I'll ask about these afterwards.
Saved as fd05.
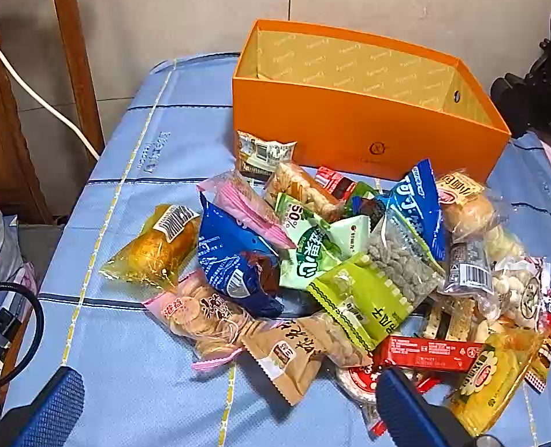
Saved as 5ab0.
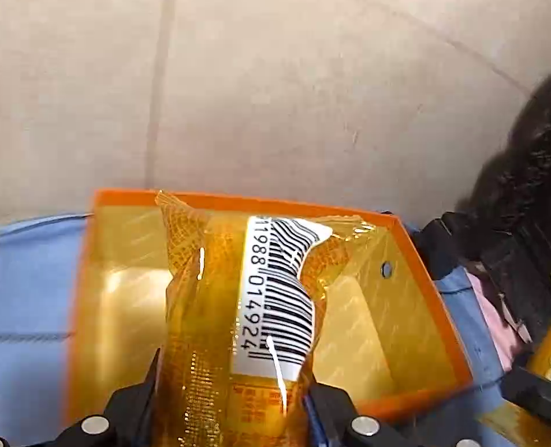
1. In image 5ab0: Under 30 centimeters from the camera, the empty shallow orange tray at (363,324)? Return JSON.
{"estimate": false}
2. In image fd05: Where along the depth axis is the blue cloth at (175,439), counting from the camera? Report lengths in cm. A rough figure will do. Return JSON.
{"estimate_cm": 24}
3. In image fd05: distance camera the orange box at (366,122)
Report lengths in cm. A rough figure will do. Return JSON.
{"estimate_cm": 38}
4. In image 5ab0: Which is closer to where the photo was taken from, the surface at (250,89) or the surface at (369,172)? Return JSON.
{"estimate": "surface at (250,89)"}
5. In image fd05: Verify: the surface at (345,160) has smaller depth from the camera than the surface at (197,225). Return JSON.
{"estimate": false}
